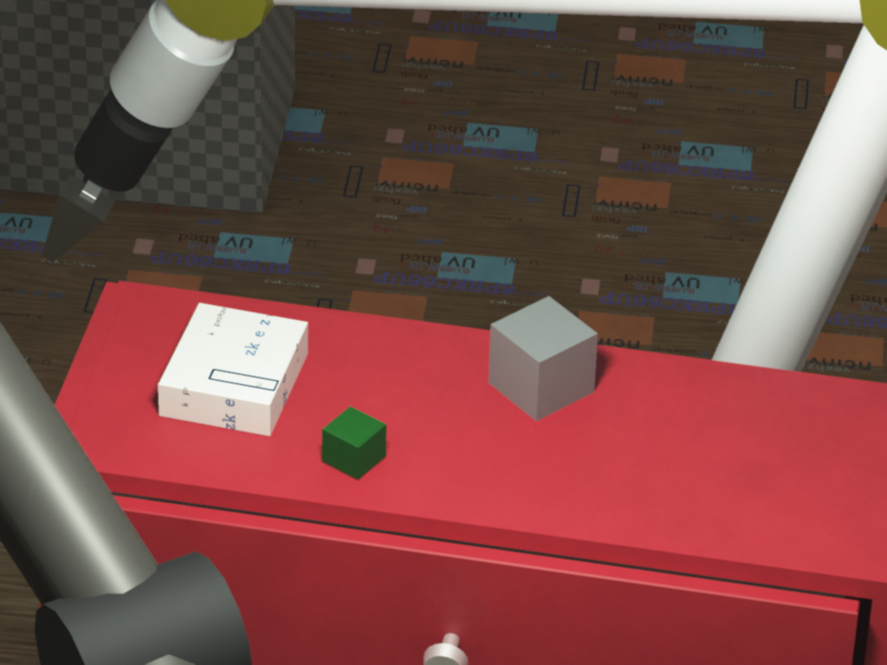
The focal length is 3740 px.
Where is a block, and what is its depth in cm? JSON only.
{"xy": [353, 442], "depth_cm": 227.4}
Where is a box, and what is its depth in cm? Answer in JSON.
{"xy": [233, 369], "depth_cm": 232.9}
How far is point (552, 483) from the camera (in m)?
2.292
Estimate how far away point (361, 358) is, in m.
2.382
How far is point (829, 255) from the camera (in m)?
2.454
